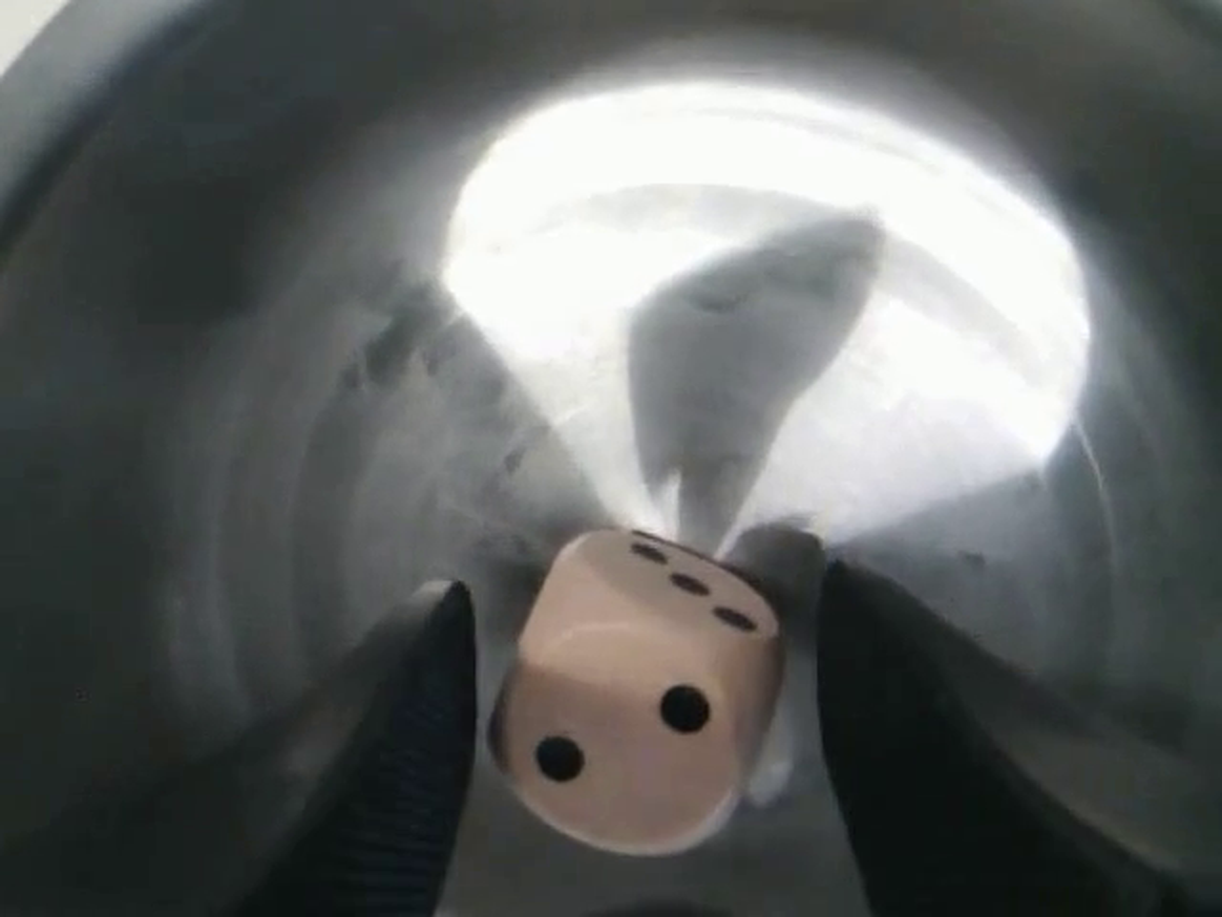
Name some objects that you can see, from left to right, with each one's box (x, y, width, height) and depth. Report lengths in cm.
1. metal bowl: [0, 0, 1222, 917], 13.2 cm
2. beige die: [493, 531, 290, 325], 10.5 cm

